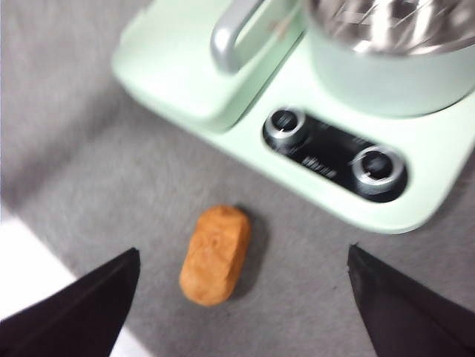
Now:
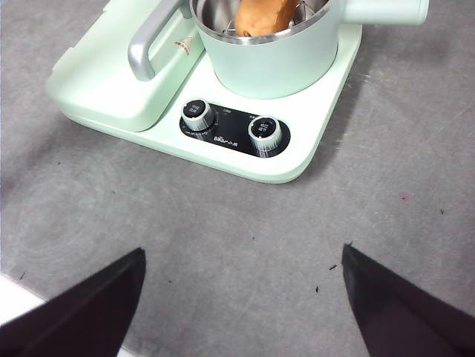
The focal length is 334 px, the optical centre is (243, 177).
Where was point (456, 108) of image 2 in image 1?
out of view
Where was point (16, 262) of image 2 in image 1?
[69, 248]
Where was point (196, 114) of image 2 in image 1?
[285, 128]
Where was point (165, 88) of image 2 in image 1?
[251, 82]
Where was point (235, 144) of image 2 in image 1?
[332, 174]
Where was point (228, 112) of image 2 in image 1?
[326, 128]
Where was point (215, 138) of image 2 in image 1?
[306, 160]
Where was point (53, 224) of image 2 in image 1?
[110, 214]
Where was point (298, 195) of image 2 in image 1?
[399, 245]
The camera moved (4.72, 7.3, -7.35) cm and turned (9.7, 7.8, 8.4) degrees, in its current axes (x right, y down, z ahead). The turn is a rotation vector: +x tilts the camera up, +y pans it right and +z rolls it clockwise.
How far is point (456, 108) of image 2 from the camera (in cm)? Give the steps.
In image 1: out of view, so can't triangulate
Depth: about 38.8 cm
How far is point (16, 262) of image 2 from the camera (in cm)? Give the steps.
In image 1: (69, 248)
Lens distortion: small
Corrected for the turn = (69, 248) rotated by (-9.7, -7.8, -8.4) degrees = (12, 352)
Shift in y = 352 - 262 = 90 px
Pixels from centre = 352 - 177 = 175 px
Depth = (focal length * move down - pixels from centre * move ahead) / shift = (334 * 7.3 - 175 * (-7.35)) / 90 = (2438.2 - (-1286.25)) / 90 = 3724.45 / 90 = 41.4 cm
